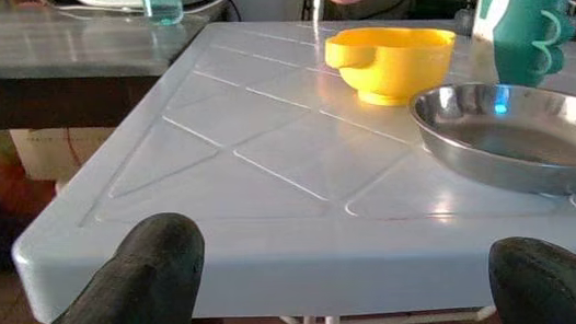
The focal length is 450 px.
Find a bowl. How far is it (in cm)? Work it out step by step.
Pixel: (386, 62)
Edges: (330, 66), (449, 66)
Size in the image = 449 - 330 = 119 px
True size ≈ 10.8 cm
Distance = focal length · true size / size in the image = 450 · 10.8 / 119 = 40.8 cm
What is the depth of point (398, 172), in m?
0.302
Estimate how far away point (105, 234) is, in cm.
23.2
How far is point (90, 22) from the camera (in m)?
0.840
